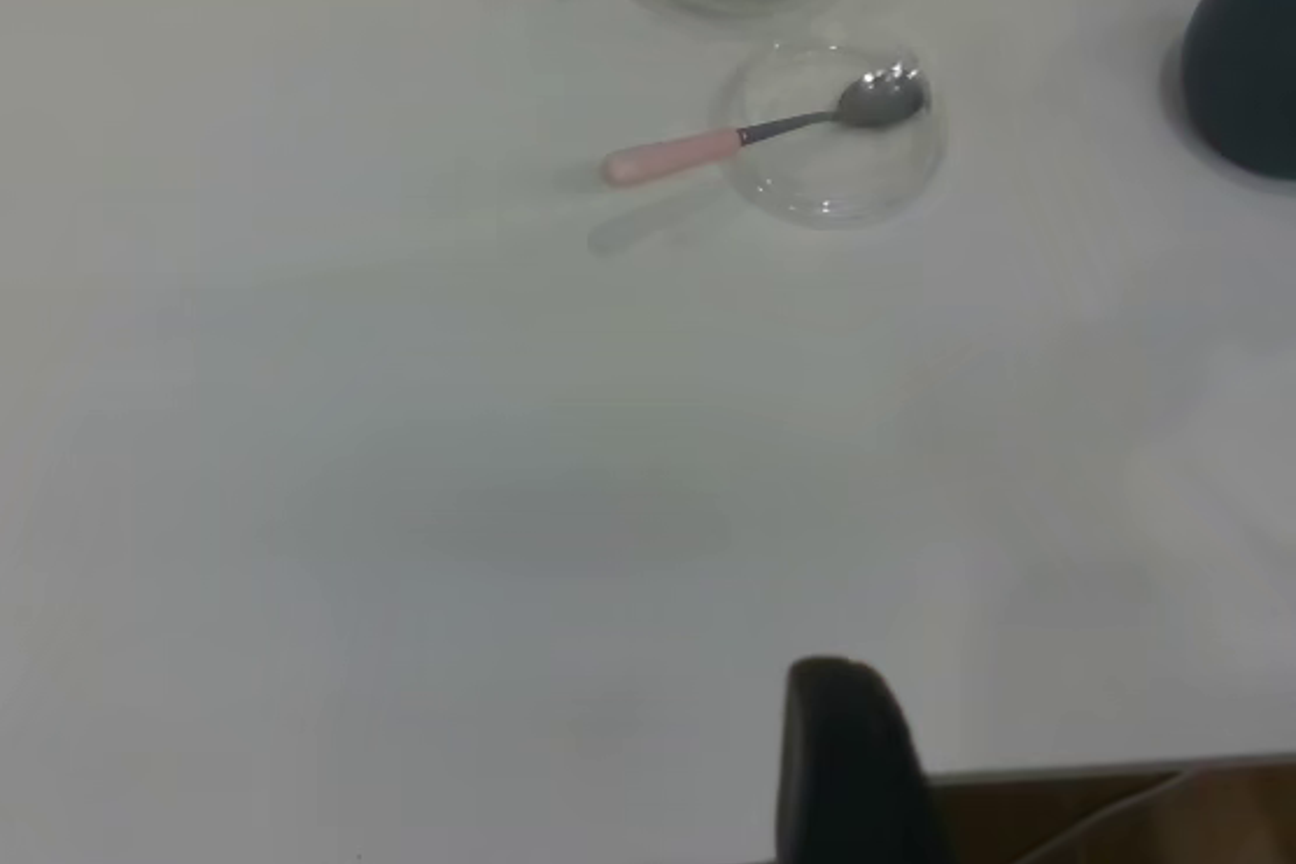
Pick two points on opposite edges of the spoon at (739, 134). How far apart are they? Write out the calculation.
Actual size: about 13.2 cm
Edges: (602, 169), (923, 89)
Size in pixels = sqrt((923 - 602)^2 + (169 - 89)^2) = 331 px
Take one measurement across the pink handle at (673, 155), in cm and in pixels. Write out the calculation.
Actual size: about 5.4 cm
Edges: (603, 173), (739, 139)
Size in pixels = sqrt((739 - 603)^2 + (173 - 139)^2) = 140 px
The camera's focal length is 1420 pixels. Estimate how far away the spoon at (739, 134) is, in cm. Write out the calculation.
Depth = focal length * actual size / size in pixels = 1420 * 13.2 / 331 = 56.6 cm
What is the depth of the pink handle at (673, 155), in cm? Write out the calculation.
Depth = focal length * actual size / size in pixels = 1420 * 5.4 / 140 = 54.8 cm
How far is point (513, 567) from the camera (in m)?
0.493
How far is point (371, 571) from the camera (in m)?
0.494
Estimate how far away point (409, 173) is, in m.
0.564
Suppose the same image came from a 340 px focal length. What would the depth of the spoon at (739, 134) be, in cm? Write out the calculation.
Depth = focal length * actual size / size in pixels = 340 * 13.2 / 331 = 13.6 cm
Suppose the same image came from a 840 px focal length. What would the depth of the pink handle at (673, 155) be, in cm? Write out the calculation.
Depth = focal length * actual size / size in pixels = 840 * 5.4 / 140 = 32.4 cm
